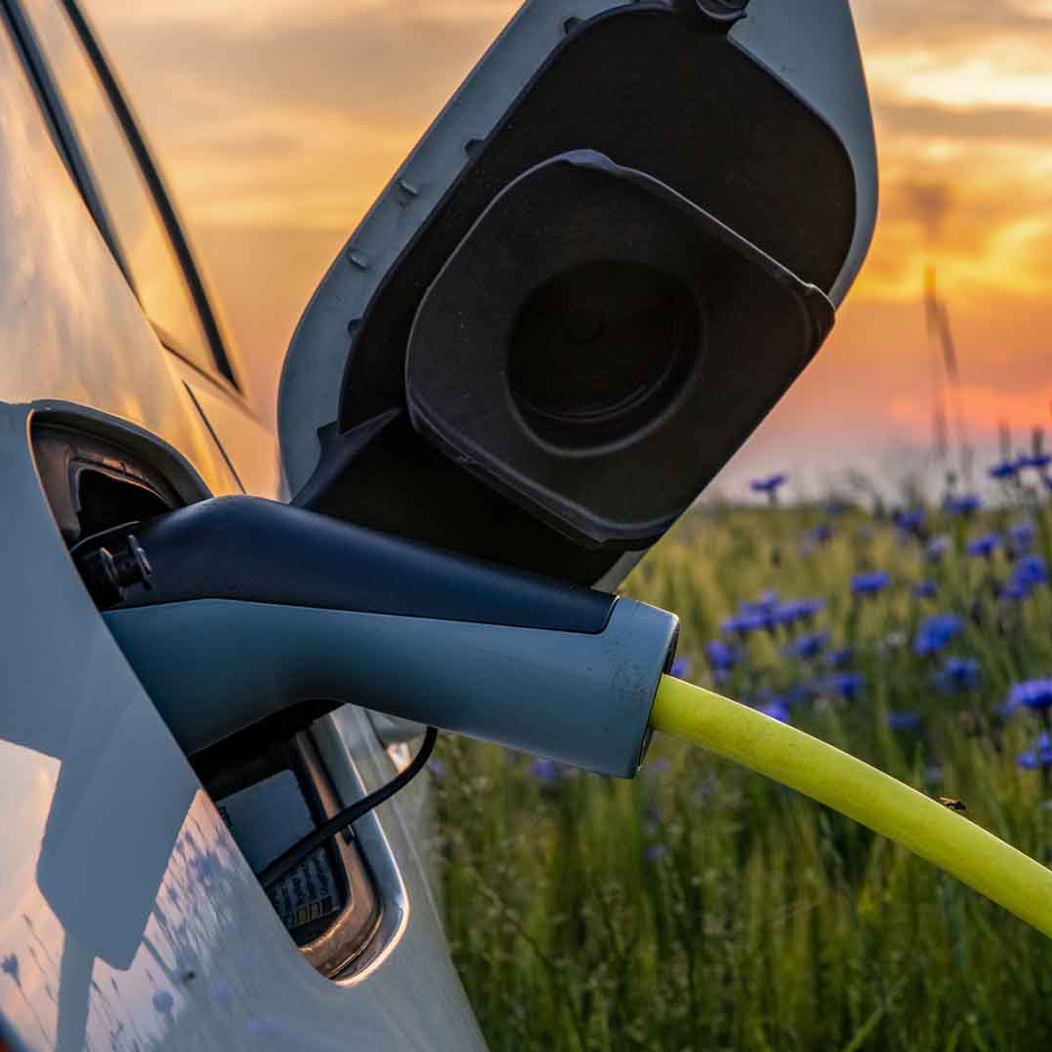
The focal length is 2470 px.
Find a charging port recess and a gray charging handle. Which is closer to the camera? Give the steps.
Charging port recess: at (253, 759), depth ≈ 60.6 cm
Gray charging handle: at (376, 633), depth ≈ 52.5 cm
Comparison: 52.5 < 60.6
Closer: gray charging handle
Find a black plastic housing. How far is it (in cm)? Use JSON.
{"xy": [605, 349], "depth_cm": 61.7}
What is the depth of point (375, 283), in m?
0.622
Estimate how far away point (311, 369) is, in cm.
64.0
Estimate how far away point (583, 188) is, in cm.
57.9
